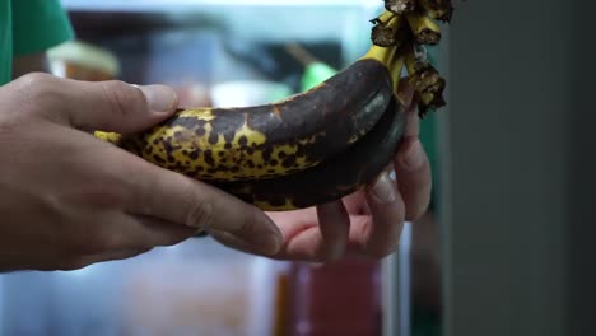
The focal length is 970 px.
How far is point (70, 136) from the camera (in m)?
0.521
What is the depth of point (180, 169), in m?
0.547
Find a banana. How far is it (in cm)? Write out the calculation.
Pixel: (269, 129)
Edges: (98, 136), (391, 93)
Size in pixels = √((391 - 98)² + (136 - 93)²) = 296 px
Physical size ≈ 16.5 cm
Distance from the camera = focal length · physical size / size in pixels = 970 · 16.5 / 296 = 54.1 cm
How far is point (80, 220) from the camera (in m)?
0.537
